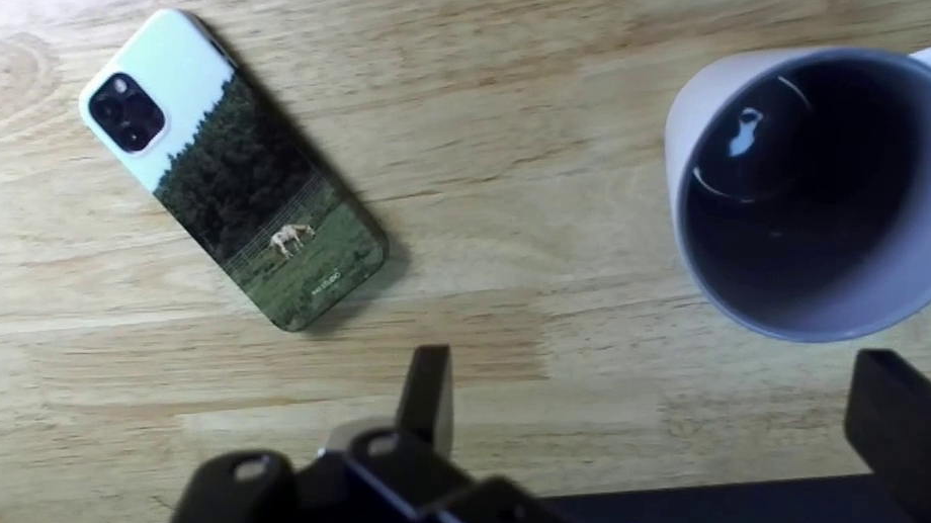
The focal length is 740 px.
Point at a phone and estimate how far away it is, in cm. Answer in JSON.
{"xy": [176, 113], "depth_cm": 33.9}
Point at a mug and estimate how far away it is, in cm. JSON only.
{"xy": [829, 152], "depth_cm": 30.8}
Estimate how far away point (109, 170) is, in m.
0.362
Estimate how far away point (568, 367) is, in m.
0.372
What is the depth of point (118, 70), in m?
0.335
